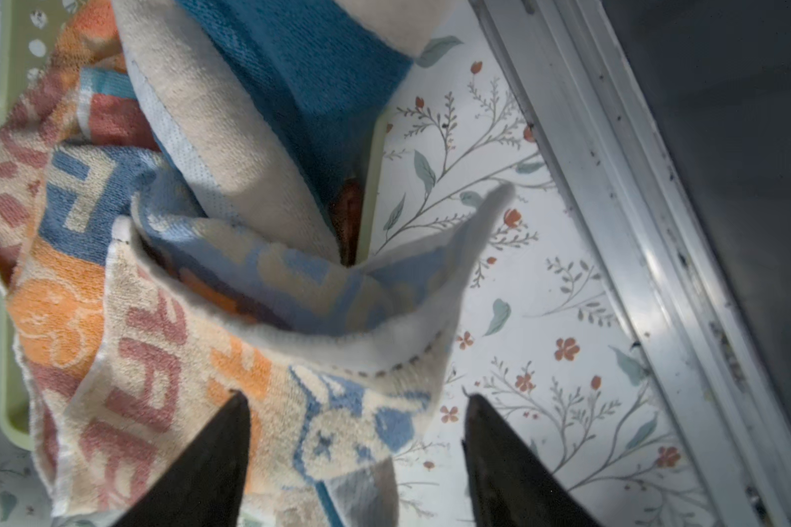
Q: which way to slide the lettered towel seen at <131, 344> so it lines up with the gripper, left or right in the photo?
A: right
Q: Is the aluminium frame rail seen at <622, 189> at a distance of more than 50 centimetres from the gripper's fingertips, in a straight line?
A: no
Q: Toward the aluminium frame rail seen at <622, 189> in the image: is the lettered towel seen at <131, 344> moved up or down?
A: up
